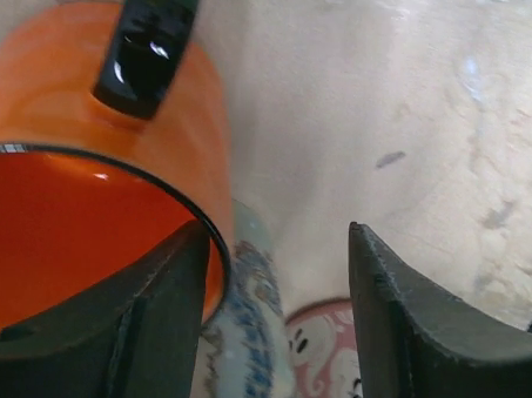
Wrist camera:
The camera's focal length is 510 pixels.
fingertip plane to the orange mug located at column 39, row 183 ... 3.2 centimetres.
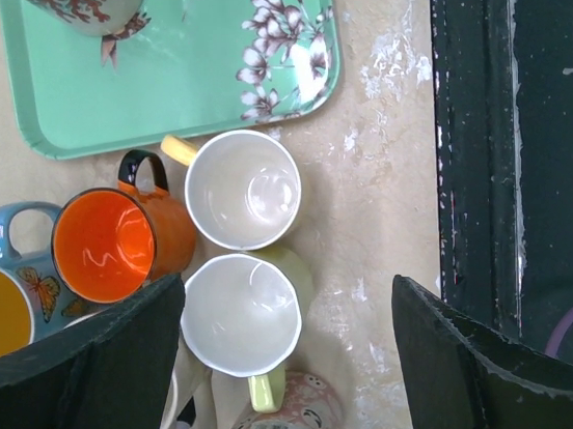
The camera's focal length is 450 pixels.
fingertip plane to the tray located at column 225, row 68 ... 28.0 centimetres.
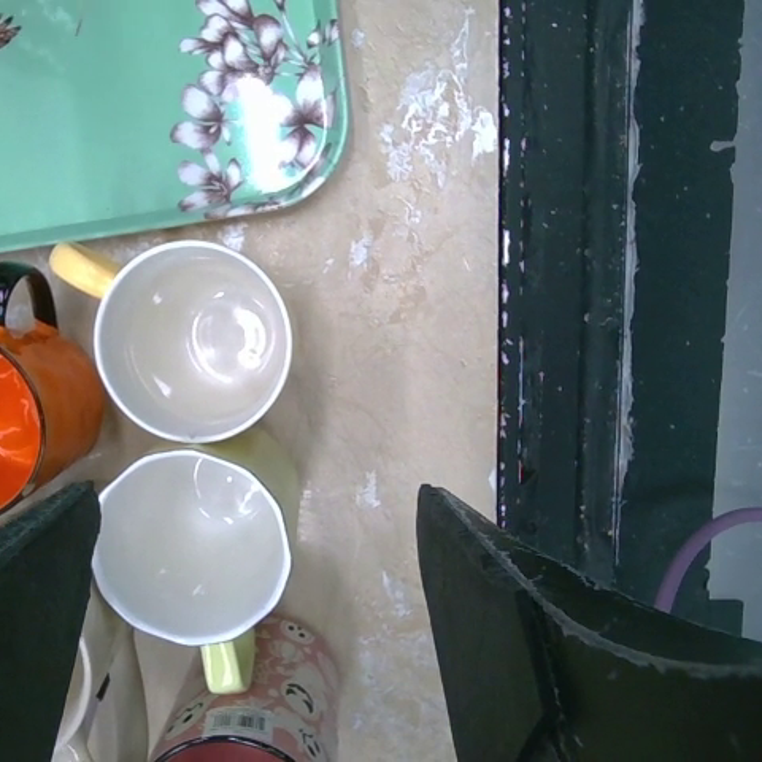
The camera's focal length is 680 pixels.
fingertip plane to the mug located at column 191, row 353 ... 17.8 centimetres.
